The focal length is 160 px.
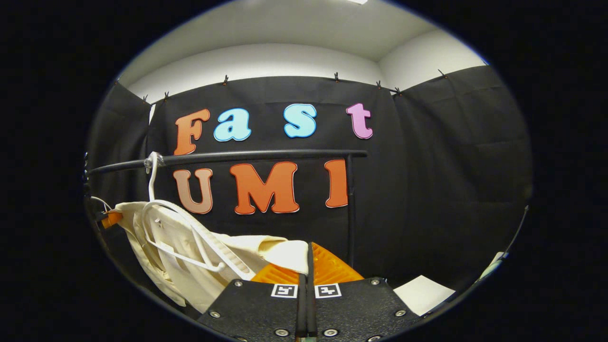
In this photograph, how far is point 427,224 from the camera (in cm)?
74.2

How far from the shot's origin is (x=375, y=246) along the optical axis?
89.6cm

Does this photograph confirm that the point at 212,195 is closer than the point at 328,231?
Yes

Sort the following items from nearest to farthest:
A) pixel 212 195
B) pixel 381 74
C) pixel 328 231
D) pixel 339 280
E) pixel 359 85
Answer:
pixel 339 280 < pixel 212 195 < pixel 328 231 < pixel 359 85 < pixel 381 74

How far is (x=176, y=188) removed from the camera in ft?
2.383

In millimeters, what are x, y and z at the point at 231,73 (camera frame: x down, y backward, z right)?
(-932, -843, -601)

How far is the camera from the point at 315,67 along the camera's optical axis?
99.8cm

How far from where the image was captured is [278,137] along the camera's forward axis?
82.8cm

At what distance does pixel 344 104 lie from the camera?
2.988 feet

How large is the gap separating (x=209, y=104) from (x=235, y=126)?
0.324m

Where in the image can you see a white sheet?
(422, 295)

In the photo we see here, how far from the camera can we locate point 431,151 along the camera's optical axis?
765mm

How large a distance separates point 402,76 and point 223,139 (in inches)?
80.13

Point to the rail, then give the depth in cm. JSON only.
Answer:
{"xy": [228, 157], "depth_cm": 23.5}

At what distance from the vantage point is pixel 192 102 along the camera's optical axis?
0.743m

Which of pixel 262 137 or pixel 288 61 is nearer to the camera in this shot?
pixel 262 137

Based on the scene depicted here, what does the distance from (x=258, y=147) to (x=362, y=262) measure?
3.776ft

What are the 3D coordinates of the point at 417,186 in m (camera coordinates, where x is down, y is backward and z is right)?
(0.100, -0.879, 0.824)

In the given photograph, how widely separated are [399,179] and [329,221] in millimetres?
606
